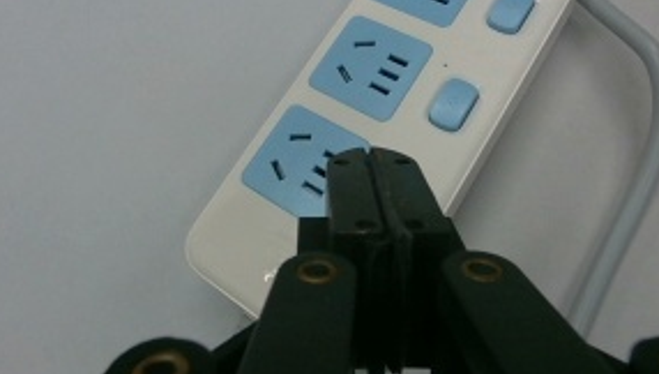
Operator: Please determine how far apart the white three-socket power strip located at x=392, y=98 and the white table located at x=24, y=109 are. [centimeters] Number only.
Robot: 18.4
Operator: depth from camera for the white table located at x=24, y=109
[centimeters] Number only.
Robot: 23.8
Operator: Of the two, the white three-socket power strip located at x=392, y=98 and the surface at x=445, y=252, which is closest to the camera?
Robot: surface at x=445, y=252
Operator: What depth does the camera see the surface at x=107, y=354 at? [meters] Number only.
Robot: 0.192
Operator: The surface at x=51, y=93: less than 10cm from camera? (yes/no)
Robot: No
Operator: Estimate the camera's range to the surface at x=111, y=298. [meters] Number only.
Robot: 0.199
